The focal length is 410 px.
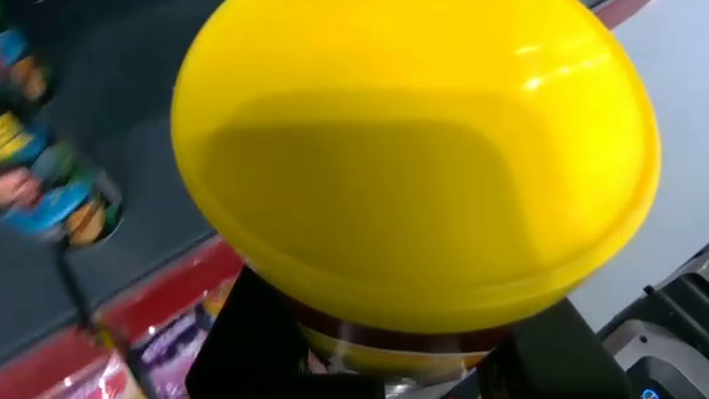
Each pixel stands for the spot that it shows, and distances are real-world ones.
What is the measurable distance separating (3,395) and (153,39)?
0.339 metres

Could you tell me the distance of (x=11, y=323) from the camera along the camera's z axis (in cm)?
27.8

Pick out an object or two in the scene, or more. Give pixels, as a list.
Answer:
- yellow lid (414,144)

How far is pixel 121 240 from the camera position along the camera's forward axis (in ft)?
1.032

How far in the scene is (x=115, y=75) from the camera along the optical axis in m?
0.400

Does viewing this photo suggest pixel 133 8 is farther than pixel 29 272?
Yes

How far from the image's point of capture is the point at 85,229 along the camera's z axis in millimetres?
285

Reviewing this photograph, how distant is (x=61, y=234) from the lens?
27.3 centimetres

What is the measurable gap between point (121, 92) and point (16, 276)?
0.611ft

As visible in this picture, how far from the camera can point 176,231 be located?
12.58 inches

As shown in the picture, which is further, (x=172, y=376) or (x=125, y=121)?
(x=172, y=376)

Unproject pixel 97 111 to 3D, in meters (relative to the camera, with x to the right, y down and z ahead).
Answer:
(-0.238, -0.082, 0.377)

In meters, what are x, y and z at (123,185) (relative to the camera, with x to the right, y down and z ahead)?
(-0.192, -0.011, 0.339)

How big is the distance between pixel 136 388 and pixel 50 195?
18.44 inches

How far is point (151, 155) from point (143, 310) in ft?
0.440

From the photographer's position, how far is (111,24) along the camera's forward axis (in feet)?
1.418

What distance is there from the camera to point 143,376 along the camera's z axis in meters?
0.613

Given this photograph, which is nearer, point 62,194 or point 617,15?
point 62,194
